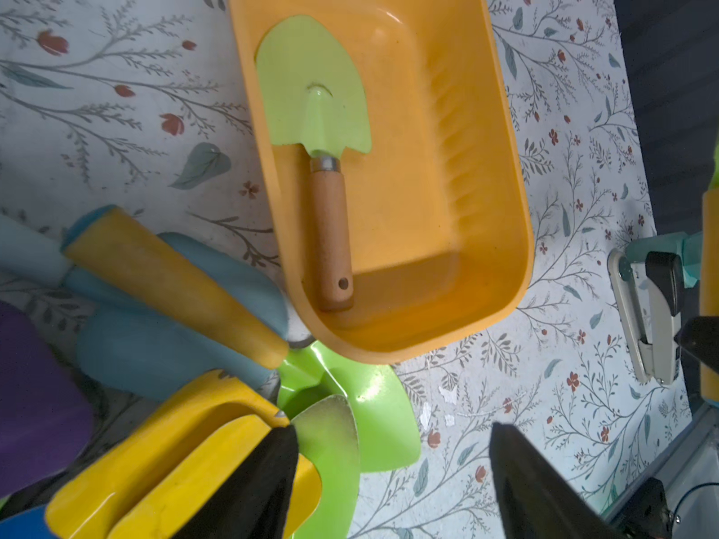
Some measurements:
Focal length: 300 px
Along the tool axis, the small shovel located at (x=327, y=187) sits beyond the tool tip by 118 millimetres.
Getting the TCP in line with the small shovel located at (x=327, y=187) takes 36 millimetres left and 48 millimetres up.
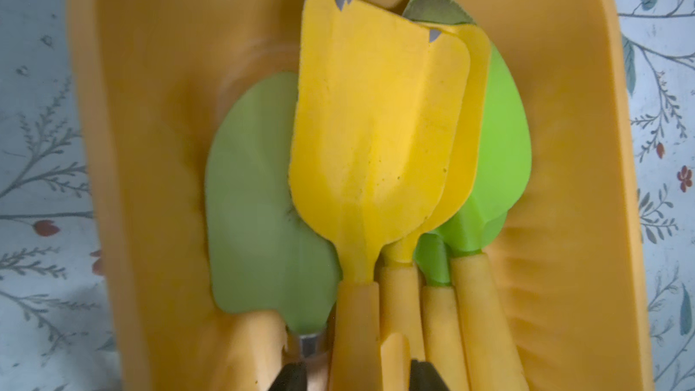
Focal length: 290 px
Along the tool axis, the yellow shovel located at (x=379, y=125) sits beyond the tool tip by 49 millimetres.
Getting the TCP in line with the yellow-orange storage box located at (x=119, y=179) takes 52 millimetres left and 65 millimetres up.
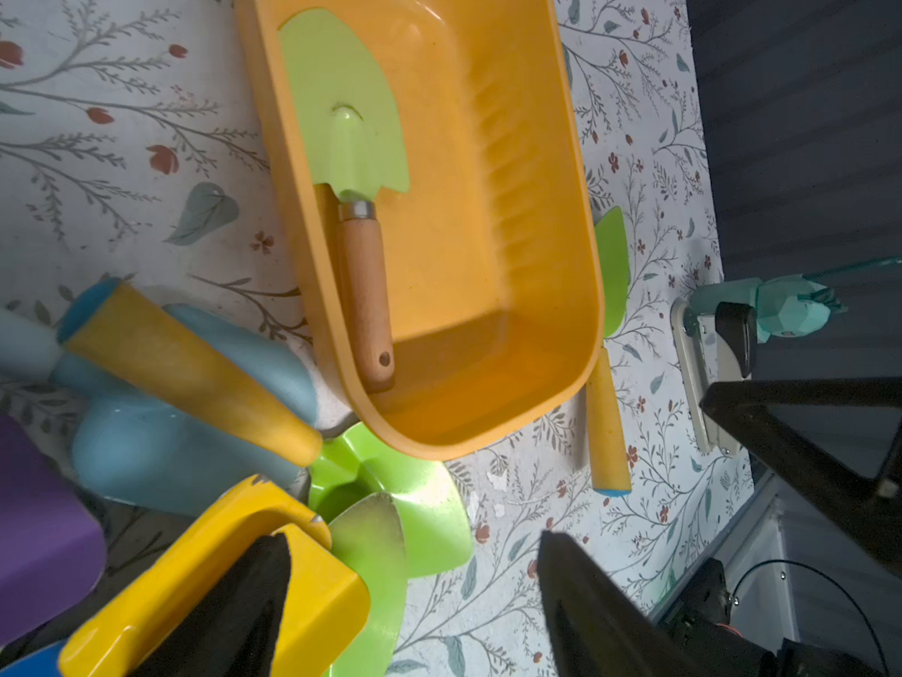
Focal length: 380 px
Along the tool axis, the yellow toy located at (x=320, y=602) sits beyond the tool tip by 36 millimetres.
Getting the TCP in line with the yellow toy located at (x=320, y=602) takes 38 millimetres left and 83 millimetres down.
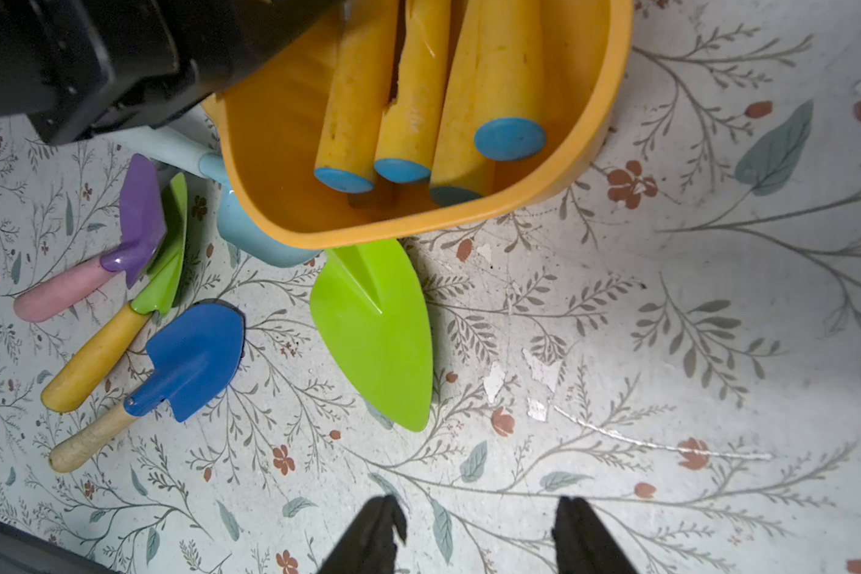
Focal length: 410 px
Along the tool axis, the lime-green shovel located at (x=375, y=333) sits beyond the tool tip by 128 millimetres.
